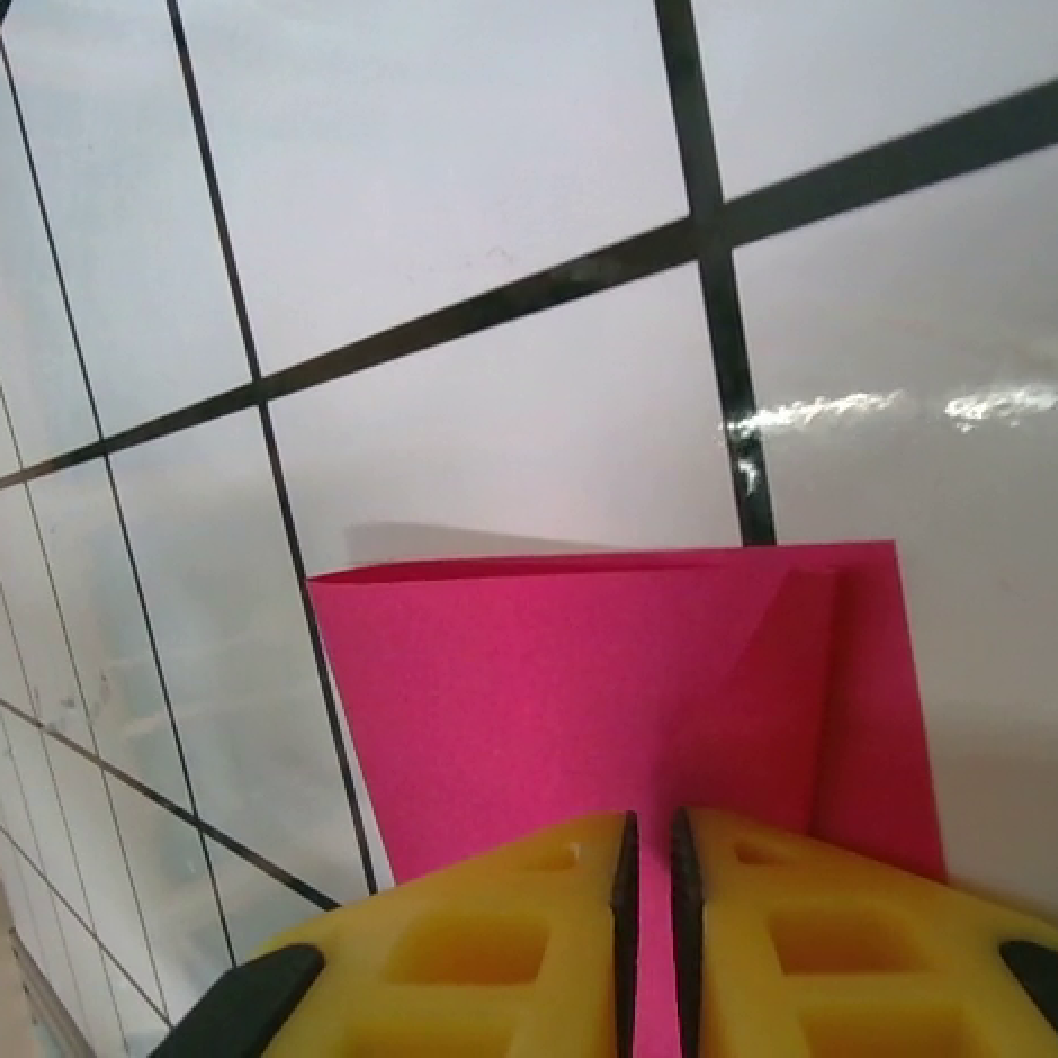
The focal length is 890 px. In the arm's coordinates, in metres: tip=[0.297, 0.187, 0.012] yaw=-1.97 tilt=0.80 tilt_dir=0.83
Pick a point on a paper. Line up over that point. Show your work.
Paper: at (530, 692)
Going straight down, the gripper lands at: (676, 845)
Error right in the image ≈ -0.022 m
Error up in the image ≈ 0.013 m
Image right, in the arm's axes = (cos(yaw), sin(yaw)) = (cos(-1.97), sin(-1.97)) = (-0.389, -0.921)
Image up, in the arm's axes = (-sin(yaw), cos(yaw)) = (0.921, -0.389)
Move = error right × image right + error up × image up = -0.022 × (-0.389, -0.921) + 0.013 × (0.921, -0.389) = (0.021, 0.015) m
New position = tip + move = (0.297, 0.187) + (0.021, 0.015) = (0.318, 0.202) m
Length of the move = √(0.021² + 0.015²) = 0.026 m
Lined up before the move (within 0.02 m)? 0.026 ≥ 0.02, so no
